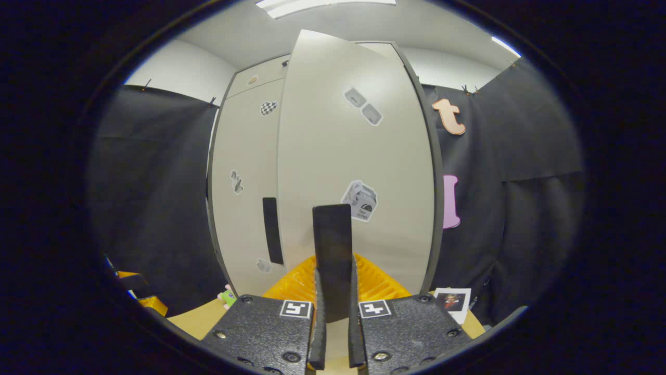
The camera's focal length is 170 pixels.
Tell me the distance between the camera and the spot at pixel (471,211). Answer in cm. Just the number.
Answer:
65.1
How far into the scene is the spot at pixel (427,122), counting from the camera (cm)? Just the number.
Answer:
22.7
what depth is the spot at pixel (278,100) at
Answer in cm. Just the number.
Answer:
31.5
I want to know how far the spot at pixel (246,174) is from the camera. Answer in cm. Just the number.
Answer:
32.1
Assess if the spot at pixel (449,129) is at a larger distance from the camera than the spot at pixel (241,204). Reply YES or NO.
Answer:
YES
